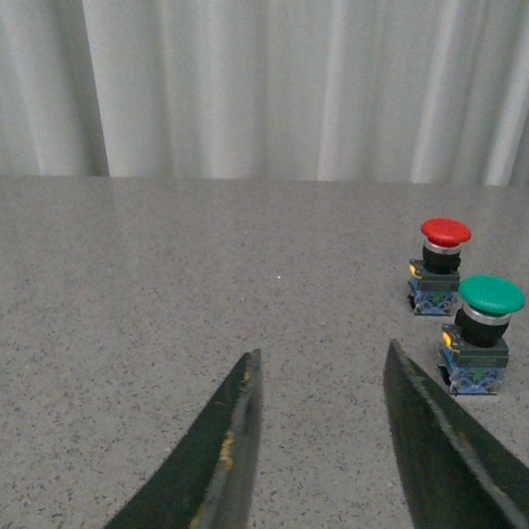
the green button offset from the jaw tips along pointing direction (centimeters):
14.1
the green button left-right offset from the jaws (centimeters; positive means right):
11.9
